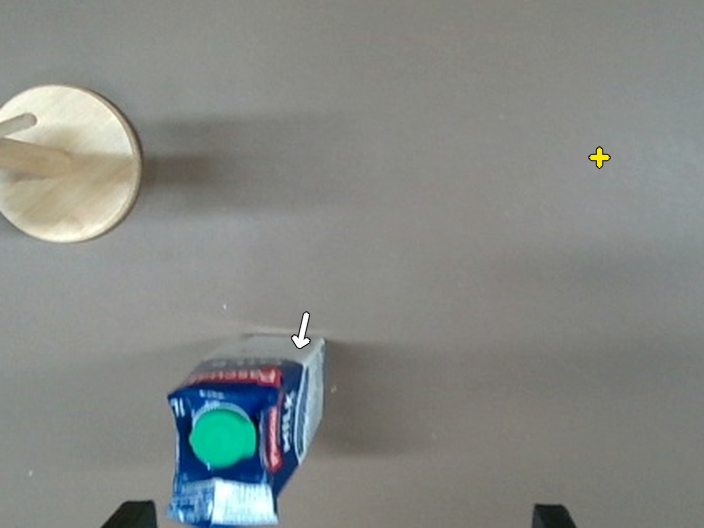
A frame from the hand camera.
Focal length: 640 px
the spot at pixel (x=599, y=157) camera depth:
521 millimeters
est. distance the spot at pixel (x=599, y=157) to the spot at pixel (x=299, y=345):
288 millimeters
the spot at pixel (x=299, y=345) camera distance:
495 millimeters
